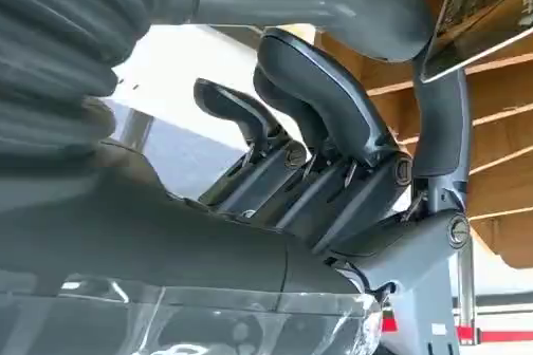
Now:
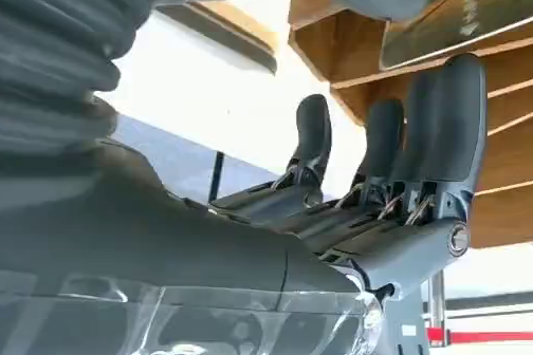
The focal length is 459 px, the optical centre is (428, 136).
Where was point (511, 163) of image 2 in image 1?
out of view
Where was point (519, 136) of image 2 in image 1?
out of view
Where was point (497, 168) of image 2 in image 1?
out of view
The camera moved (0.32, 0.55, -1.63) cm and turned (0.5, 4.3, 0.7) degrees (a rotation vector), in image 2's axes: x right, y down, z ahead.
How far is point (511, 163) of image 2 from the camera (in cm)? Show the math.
Same point in image 1: out of view, so can't triangulate
Depth: about 20.6 cm
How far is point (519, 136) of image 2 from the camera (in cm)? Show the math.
Same point in image 1: out of view, so can't triangulate
Depth: about 20.7 cm
